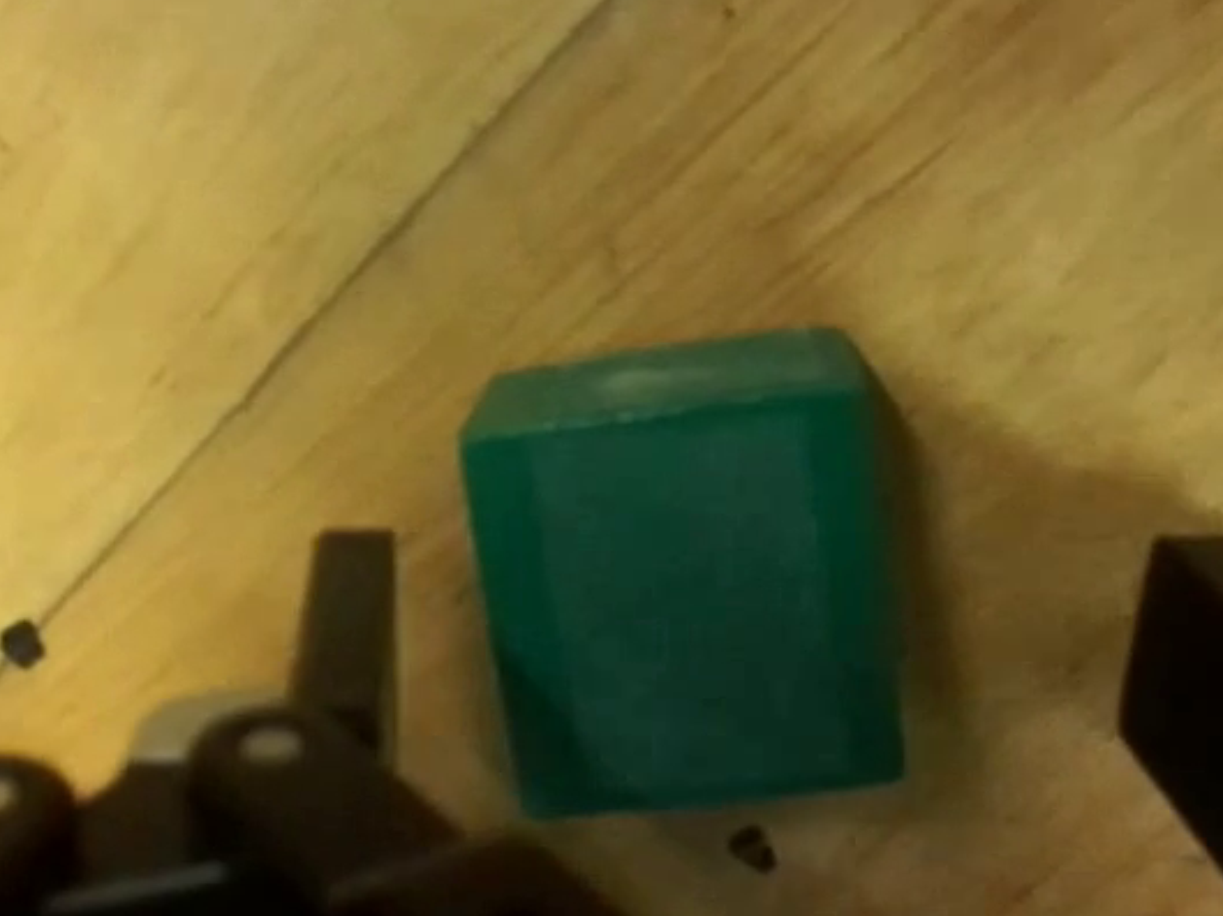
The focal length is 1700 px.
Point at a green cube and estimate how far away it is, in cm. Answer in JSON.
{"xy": [697, 588], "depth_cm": 14.6}
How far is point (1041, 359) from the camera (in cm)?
16.3
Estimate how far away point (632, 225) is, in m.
0.165
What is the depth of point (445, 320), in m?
0.170
